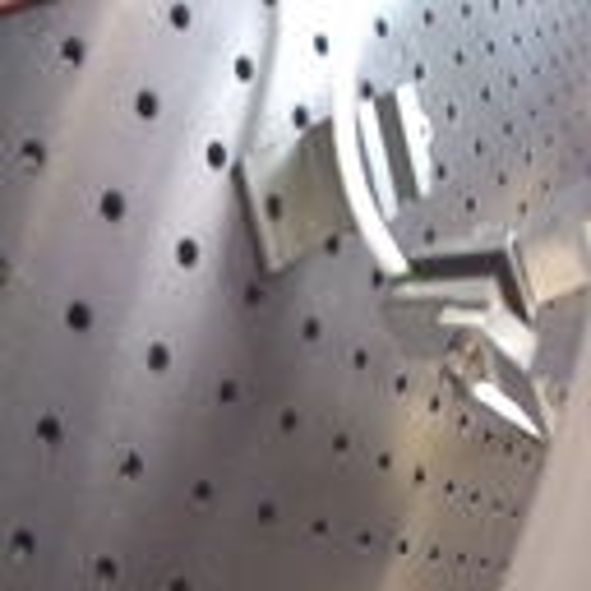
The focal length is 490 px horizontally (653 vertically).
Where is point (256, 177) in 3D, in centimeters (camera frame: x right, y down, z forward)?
(-1.3, -2.8, 14.7)

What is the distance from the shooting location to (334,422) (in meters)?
0.173

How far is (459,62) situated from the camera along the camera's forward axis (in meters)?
0.221

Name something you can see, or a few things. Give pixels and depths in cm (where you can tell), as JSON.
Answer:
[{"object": "fixture", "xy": [311, 186], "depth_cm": 16.0}, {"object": "cable", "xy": [353, 163]}]

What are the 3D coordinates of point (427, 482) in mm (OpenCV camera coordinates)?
(57, 61, 205)

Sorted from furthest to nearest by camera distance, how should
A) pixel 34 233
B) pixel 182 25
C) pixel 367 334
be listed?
pixel 367 334
pixel 182 25
pixel 34 233

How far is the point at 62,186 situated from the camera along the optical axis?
0.116 metres

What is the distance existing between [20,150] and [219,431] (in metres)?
0.084

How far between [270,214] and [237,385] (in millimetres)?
43

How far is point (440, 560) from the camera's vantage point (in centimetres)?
21.5

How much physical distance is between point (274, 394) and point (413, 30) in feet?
0.435

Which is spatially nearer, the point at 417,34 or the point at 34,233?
the point at 34,233

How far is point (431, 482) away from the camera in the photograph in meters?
0.208

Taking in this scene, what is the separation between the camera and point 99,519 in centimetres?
12.3

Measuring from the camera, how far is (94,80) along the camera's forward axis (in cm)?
12.0

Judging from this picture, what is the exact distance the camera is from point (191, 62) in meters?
0.138

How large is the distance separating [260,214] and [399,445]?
3.75 inches

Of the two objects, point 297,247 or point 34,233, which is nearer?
point 34,233
